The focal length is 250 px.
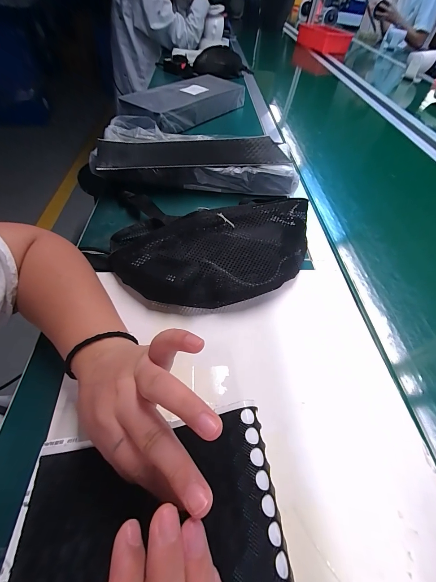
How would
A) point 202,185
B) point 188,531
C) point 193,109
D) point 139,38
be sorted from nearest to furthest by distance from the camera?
1. point 188,531
2. point 202,185
3. point 193,109
4. point 139,38

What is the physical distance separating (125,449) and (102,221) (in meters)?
0.350

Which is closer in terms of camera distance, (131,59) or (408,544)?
(408,544)

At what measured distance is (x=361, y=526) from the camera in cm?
20.5

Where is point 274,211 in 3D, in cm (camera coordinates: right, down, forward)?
(7.6, -10.7, 34.2)

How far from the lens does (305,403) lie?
0.260 m

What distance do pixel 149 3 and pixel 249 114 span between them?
730 millimetres

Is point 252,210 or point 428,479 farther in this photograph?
point 252,210

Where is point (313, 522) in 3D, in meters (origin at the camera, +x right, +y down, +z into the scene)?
(0.077, 0.185, 0.204)

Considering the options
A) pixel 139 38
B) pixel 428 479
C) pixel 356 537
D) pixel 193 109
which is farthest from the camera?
pixel 139 38

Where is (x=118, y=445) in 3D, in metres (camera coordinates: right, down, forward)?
(-0.058, 0.090, 0.148)

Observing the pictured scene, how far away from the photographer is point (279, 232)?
333 mm

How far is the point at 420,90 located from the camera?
1307 millimetres

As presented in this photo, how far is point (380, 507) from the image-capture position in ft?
0.703

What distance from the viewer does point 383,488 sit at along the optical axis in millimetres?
223

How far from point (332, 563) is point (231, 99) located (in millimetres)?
934

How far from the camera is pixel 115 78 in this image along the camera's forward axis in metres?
1.262

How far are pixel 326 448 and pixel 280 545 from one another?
117 mm

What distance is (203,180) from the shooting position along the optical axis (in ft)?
1.499

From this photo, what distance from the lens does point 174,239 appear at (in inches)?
12.53

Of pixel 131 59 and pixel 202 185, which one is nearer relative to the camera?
pixel 202 185

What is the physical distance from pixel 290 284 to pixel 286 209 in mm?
102

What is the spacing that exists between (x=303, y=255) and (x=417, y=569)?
0.318 m
